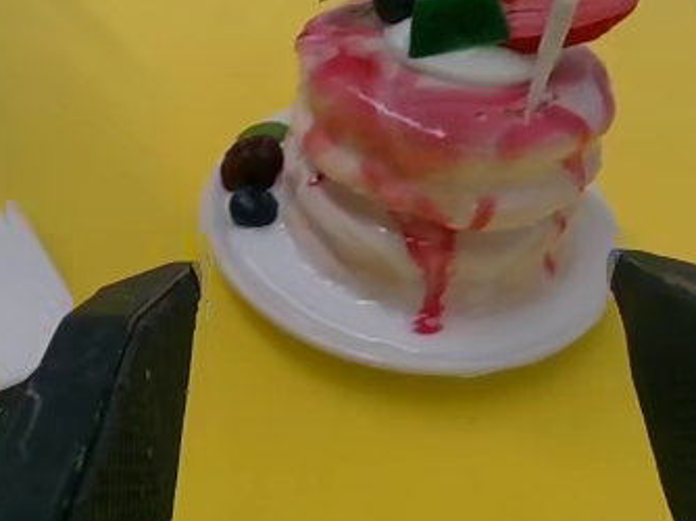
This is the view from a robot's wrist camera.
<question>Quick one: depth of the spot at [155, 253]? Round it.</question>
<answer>approximately 9 in</answer>
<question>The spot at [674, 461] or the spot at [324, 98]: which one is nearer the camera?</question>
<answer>the spot at [674, 461]</answer>
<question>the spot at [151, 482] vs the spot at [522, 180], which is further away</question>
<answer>the spot at [522, 180]</answer>
